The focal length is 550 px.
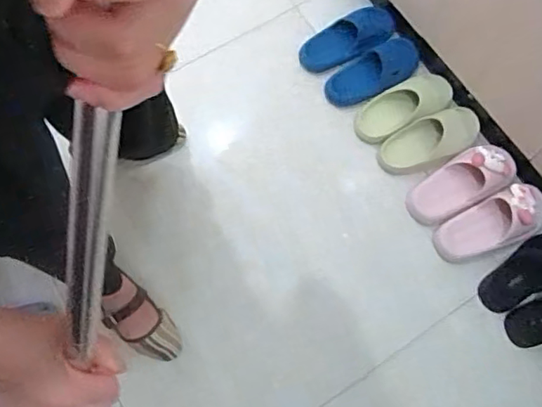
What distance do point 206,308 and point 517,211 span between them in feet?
2.14

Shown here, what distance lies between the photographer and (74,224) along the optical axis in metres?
0.32

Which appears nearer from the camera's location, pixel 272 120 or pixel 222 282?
pixel 222 282

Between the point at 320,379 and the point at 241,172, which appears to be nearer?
the point at 320,379

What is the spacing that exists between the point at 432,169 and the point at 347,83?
283 millimetres

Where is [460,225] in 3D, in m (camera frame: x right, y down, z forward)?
(0.394, 0.047, 1.147)

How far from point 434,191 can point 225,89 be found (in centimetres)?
53.5

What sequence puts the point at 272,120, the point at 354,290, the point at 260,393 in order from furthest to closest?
the point at 272,120 → the point at 354,290 → the point at 260,393

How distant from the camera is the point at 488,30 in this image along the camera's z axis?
101.0 centimetres

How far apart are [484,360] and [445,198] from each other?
0.34m

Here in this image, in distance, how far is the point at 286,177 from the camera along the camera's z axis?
124.8 cm

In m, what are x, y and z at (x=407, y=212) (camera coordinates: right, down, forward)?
(0.294, 0.020, 1.188)

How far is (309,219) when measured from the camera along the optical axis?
1.22 m

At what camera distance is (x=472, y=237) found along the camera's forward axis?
3.721 feet

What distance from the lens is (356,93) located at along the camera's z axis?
4.191ft

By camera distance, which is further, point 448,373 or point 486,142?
point 486,142

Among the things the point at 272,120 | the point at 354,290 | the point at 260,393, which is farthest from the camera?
the point at 272,120

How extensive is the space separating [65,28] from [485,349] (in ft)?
3.58

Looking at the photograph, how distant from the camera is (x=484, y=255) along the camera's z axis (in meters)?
1.13

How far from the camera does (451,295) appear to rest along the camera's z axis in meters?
1.14

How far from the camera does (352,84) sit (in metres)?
1.28

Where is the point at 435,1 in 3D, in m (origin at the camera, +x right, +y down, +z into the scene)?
(0.325, -0.397, 1.099)

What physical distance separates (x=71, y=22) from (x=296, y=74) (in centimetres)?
113.3
